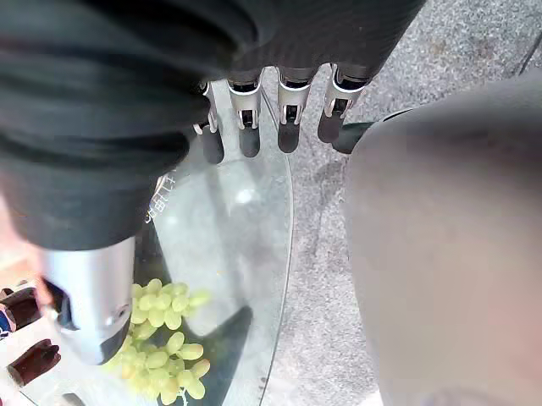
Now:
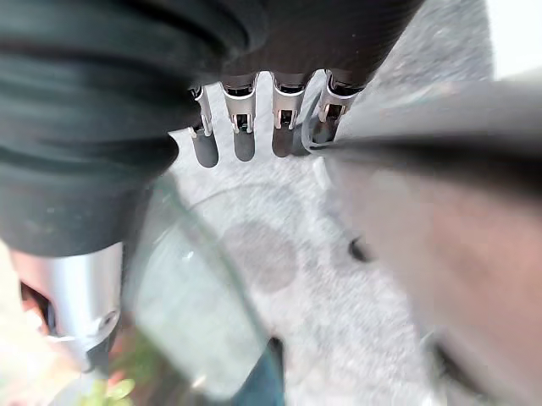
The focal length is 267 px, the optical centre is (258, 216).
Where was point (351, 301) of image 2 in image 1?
[330, 296]
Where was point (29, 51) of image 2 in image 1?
on the gripper
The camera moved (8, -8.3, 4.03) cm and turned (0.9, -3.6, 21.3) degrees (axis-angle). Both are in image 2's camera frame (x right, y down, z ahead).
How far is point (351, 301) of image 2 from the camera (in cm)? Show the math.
In image 1: (330, 296)
Lens distortion: small
Corrected for the turn = (330, 296) rotated by (-0.9, 3.6, -21.3) degrees = (374, 267)
Shift in y = 267 - 301 = -34 px
Pixels from centre = 267 - 216 = 51 px
Depth = (focal length * move down - pixels from centre * move ahead) / shift = (267 * (-8.3) - 51 * 4.03) / (-34) = (-2216.1 - 205.53) / (-34) = -2421.63 / (-34) = 71.2 cm
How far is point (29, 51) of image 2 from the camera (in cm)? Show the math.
In image 1: it moves with the camera, so can't triangulate
Depth by eye: about 3.7 cm
